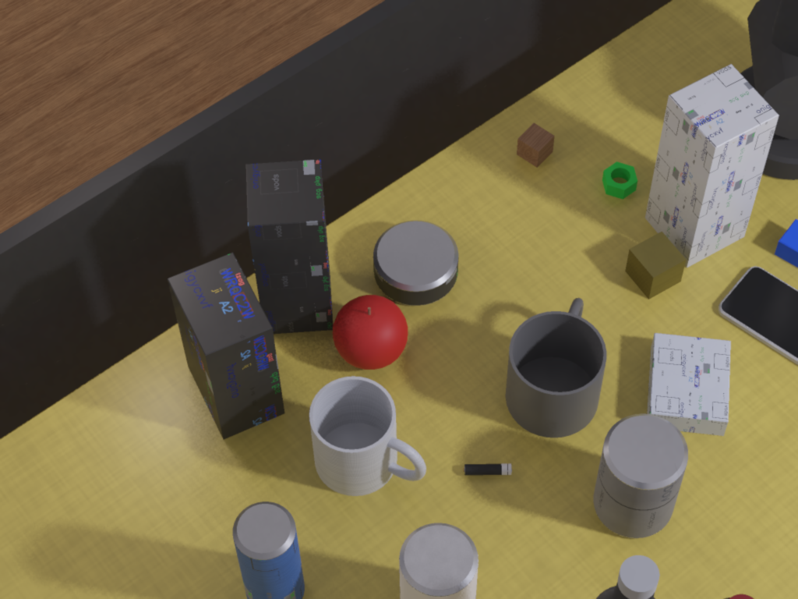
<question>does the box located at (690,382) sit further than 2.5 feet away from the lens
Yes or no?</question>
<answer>yes</answer>
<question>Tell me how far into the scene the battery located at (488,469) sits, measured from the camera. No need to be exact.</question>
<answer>roughly 5 feet</answer>
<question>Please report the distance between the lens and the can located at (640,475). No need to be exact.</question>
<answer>roughly 5 feet</answer>
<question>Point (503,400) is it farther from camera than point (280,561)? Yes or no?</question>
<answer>yes</answer>
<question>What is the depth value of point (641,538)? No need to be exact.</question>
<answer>roughly 5 feet</answer>
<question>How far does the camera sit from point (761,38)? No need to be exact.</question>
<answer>roughly 6 feet</answer>
